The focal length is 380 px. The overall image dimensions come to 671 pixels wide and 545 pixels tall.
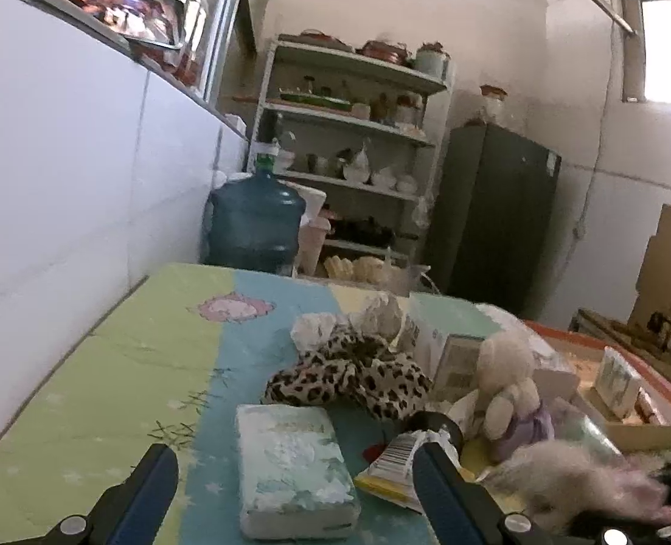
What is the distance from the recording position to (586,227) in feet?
6.159

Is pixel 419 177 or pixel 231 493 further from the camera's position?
pixel 419 177

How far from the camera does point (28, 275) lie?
0.629ft

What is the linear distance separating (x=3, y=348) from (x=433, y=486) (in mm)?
245

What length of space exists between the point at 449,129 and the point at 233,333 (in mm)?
2411

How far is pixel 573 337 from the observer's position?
0.483m

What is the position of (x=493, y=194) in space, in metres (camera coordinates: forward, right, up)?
(1.944, 0.880, 0.467)

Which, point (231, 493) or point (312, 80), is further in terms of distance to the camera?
point (312, 80)

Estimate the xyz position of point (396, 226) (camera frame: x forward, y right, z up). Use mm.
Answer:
(2357, 386, 299)

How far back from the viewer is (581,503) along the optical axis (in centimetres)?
11.3

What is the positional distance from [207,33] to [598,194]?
2.118m

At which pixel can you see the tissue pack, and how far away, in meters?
[295,471], 0.152 meters

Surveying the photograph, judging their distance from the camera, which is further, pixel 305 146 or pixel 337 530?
pixel 305 146

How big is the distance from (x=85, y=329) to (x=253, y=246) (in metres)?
0.732

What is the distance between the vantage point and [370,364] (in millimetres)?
211

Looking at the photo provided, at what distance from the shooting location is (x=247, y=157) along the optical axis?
6.152 ft

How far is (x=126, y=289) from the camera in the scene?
40.4 cm

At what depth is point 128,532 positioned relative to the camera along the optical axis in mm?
58
